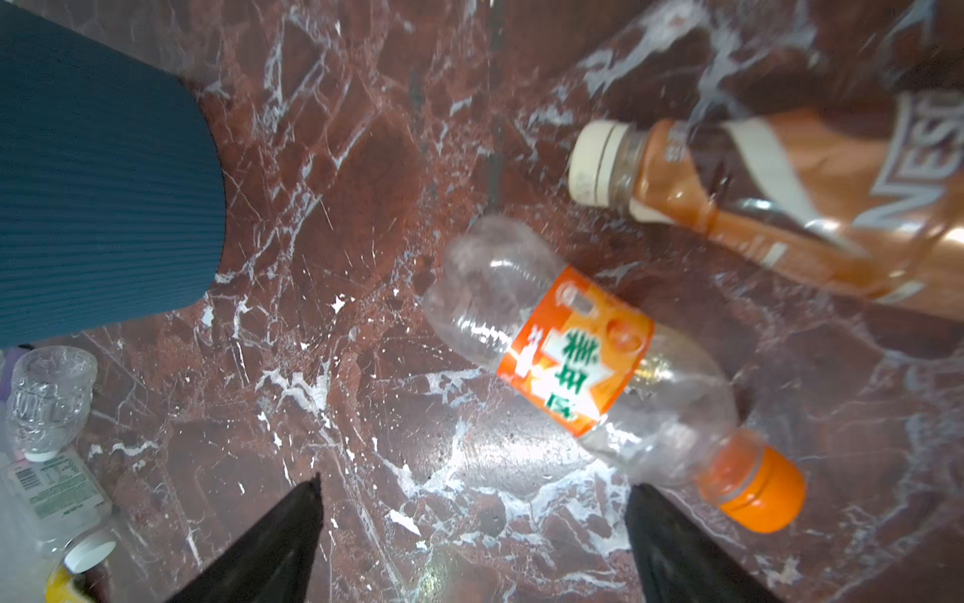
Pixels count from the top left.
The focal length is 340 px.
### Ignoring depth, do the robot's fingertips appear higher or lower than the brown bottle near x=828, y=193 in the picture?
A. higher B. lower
B. lower

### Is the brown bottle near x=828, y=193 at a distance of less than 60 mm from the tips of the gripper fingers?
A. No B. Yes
A. No

